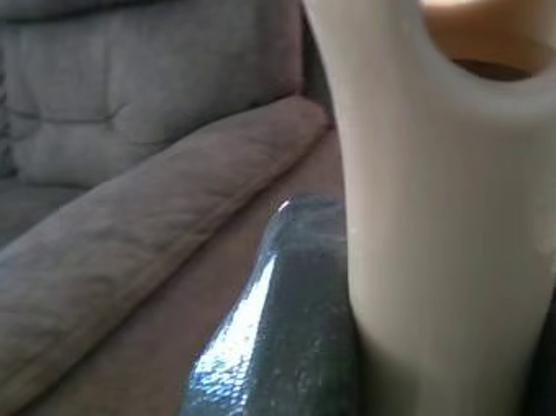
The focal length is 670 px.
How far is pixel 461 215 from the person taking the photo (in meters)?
0.055

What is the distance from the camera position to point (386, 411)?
75mm

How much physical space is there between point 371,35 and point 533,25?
1.7 centimetres

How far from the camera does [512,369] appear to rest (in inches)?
2.49

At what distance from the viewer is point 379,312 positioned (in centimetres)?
6.4

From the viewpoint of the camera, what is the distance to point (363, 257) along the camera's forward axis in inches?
2.43

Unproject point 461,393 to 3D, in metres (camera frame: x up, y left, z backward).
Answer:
(-0.019, -0.019, -0.067)

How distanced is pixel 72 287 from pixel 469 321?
776 mm

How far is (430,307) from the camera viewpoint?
0.061 meters

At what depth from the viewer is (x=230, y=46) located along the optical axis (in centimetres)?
95.3

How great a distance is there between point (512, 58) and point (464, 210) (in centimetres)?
1.7

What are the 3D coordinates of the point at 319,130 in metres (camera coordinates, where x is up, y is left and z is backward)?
(0.117, -0.063, -0.995)

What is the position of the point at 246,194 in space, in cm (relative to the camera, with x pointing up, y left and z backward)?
(1.9, 3.8, -88.6)

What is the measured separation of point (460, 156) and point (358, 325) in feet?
0.069

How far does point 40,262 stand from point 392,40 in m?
0.826

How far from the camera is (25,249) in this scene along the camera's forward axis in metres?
0.860

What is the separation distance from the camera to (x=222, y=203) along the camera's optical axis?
86.6 cm
